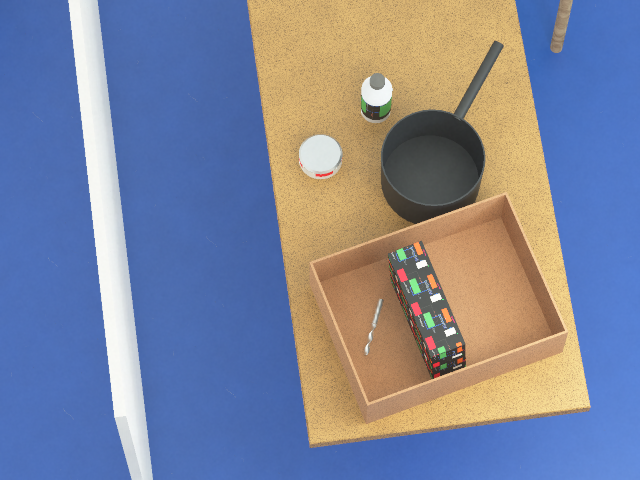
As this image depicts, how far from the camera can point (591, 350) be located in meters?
5.179

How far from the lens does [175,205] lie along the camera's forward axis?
17.385 ft

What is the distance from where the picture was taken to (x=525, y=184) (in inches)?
182.51

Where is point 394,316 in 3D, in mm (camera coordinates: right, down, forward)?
(142, 146, 4535)

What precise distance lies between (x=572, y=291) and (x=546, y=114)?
0.428 metres

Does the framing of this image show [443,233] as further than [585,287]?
No

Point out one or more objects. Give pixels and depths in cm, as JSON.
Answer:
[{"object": "bottle", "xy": [376, 98], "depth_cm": 458.6}, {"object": "pot", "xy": [435, 157], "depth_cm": 465.2}]

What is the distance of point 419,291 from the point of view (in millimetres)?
4382

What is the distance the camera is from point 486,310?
4539mm

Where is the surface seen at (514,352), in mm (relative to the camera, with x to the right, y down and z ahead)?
(360, 208, 4391)

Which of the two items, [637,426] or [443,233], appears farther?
[637,426]

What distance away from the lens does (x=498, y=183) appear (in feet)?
15.212

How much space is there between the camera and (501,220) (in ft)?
15.110

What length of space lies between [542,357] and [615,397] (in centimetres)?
69.3

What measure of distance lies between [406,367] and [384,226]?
0.953ft

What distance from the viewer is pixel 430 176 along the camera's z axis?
4637 millimetres

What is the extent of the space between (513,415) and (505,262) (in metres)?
0.306

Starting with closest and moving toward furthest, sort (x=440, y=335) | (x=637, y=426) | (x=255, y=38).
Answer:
(x=440, y=335) < (x=255, y=38) < (x=637, y=426)
